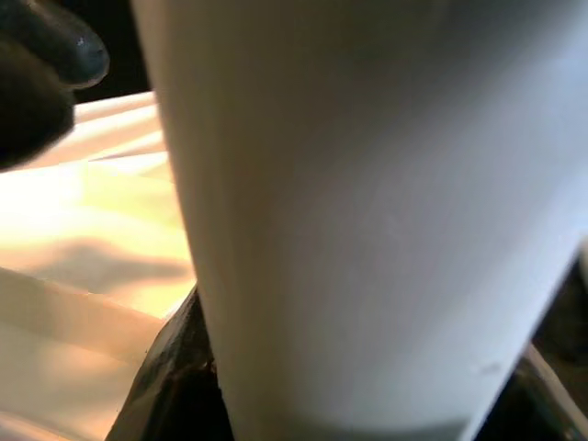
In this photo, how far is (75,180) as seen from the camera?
0.267m

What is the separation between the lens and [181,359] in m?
0.060

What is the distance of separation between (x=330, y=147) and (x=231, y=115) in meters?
0.013

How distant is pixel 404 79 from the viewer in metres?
0.042

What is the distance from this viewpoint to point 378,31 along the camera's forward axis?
0.132ft

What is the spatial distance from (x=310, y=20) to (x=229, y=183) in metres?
0.022

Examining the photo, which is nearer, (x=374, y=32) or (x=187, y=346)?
(x=374, y=32)

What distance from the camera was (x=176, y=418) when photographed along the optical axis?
57mm

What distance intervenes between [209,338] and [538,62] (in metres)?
0.060

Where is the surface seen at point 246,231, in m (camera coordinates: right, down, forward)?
(-0.006, 0.002, 0.051)

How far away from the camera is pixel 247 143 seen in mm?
46

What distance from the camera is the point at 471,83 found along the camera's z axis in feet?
0.139

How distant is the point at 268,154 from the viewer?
0.046 metres

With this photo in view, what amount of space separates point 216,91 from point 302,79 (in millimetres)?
11

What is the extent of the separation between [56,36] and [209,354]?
0.307 feet

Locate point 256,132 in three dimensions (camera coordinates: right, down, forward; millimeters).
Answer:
(-5, -10, 46)

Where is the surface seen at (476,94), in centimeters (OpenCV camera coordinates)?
(2.1, -1.4, 4.3)

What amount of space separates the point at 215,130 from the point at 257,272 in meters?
0.020

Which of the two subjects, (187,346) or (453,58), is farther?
(187,346)

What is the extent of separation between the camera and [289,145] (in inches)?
1.77

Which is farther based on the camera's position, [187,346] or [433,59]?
[187,346]
